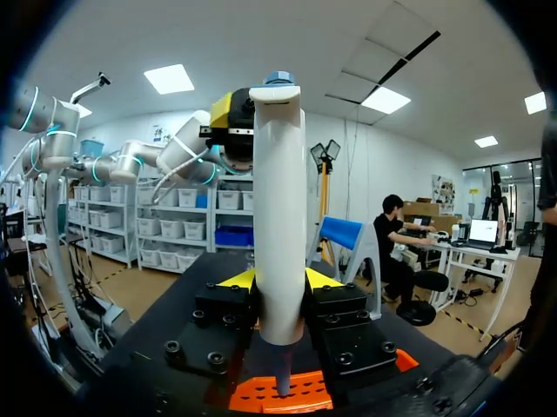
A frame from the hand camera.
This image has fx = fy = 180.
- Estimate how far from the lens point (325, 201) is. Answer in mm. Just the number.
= 2255
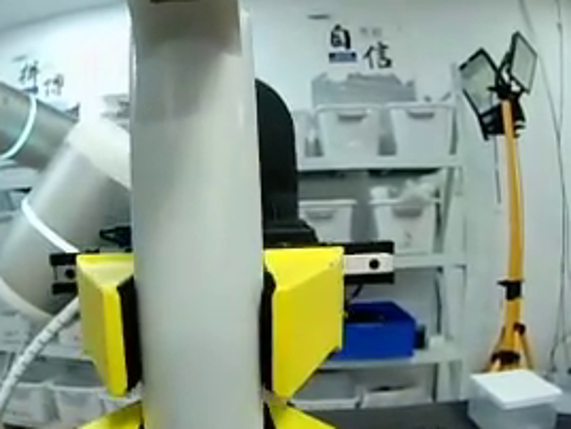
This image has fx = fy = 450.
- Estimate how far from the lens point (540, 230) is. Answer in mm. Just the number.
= 2307
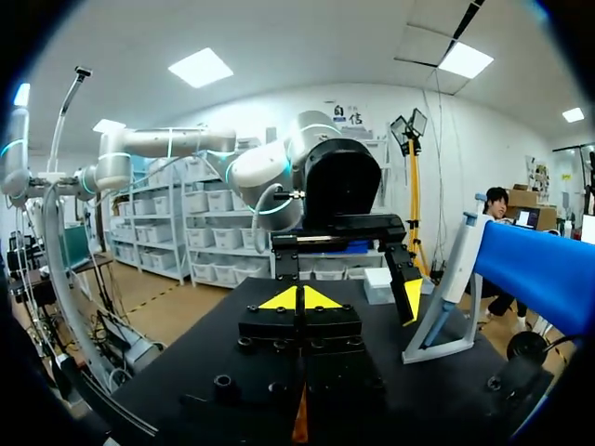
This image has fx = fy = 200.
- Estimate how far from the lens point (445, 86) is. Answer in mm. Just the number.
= 1725
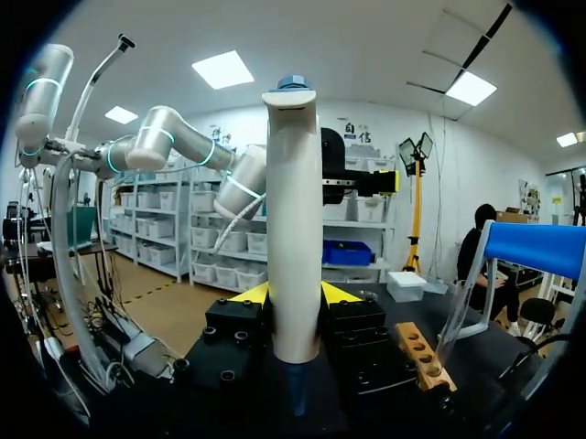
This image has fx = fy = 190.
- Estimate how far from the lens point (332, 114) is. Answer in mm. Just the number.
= 2374
